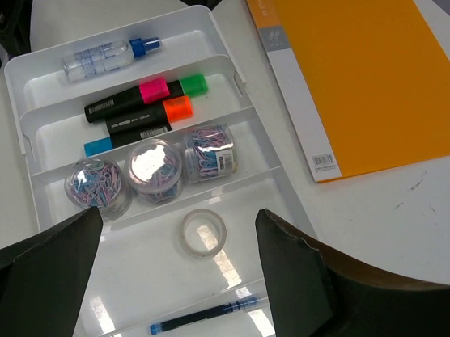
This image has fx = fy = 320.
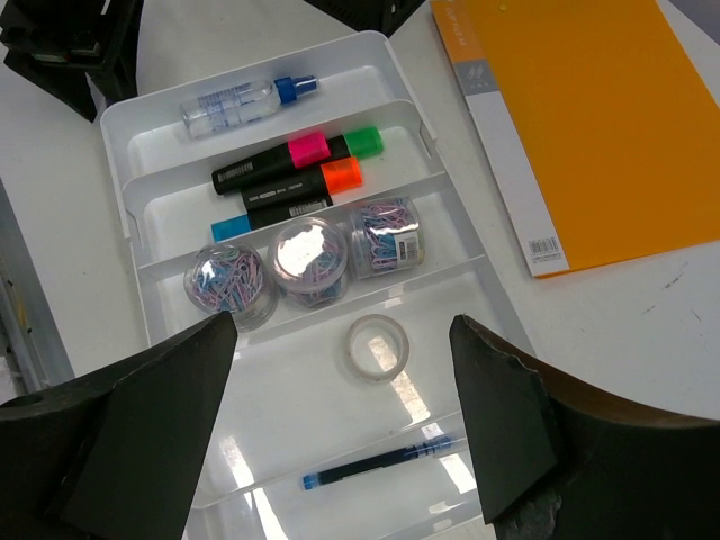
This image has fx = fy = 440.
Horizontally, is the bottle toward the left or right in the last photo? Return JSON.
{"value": "left"}
